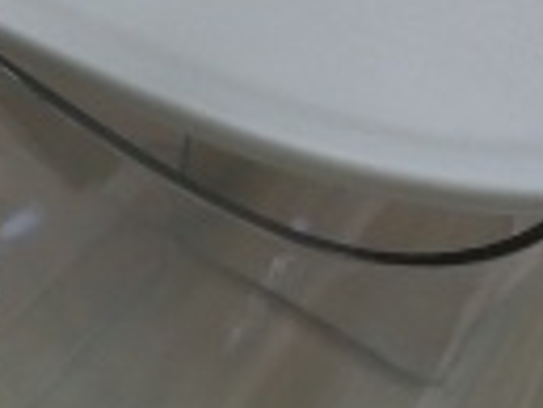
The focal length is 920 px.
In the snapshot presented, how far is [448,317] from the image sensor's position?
0.23 m

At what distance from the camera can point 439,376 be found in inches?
8.48

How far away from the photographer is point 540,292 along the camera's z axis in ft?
0.77

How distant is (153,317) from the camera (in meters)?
0.21

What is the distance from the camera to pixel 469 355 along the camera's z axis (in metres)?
0.22

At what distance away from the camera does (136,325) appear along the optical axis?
0.695 ft

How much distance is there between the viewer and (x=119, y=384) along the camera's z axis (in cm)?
20.2

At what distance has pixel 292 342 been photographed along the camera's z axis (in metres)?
0.21

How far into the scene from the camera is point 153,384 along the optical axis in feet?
0.67
